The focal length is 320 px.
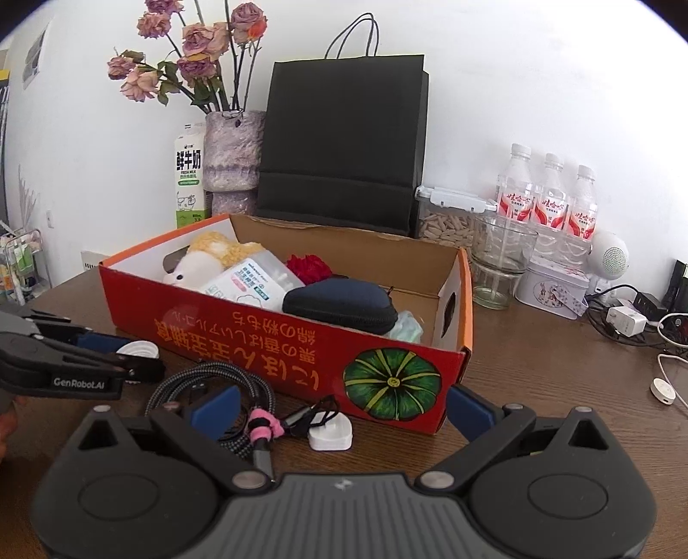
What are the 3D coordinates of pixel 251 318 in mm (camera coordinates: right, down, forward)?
(-59, 5, 196)

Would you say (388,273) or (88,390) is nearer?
(88,390)

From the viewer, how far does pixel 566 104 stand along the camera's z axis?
0.36 meters

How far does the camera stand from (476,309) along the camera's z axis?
377 millimetres

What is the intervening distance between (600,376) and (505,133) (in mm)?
403

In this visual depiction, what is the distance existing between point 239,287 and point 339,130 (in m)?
0.31

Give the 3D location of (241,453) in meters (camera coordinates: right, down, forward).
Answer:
(-0.059, 0.080, 0.161)

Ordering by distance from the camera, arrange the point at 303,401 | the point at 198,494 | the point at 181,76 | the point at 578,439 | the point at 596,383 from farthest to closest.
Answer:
the point at 181,76, the point at 596,383, the point at 303,401, the point at 578,439, the point at 198,494

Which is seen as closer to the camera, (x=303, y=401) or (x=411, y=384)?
(x=411, y=384)

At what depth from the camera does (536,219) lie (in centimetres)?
42.5

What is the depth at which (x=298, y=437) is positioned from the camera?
0.19 meters

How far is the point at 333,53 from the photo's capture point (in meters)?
0.45

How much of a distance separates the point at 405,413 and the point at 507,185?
401mm

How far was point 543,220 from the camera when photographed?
419 mm

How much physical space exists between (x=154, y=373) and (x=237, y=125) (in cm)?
42.8

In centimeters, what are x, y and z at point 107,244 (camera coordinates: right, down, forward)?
(-82.6, -23.0, 86.7)

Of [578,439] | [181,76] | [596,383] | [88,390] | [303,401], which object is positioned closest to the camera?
[578,439]

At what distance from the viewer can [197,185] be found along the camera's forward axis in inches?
21.61

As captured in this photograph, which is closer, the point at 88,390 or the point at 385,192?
the point at 88,390

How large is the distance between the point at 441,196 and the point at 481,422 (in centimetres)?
37.3

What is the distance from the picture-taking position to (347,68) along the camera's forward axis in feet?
1.22

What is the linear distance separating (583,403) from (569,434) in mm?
233

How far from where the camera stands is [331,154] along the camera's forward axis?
0.43 m
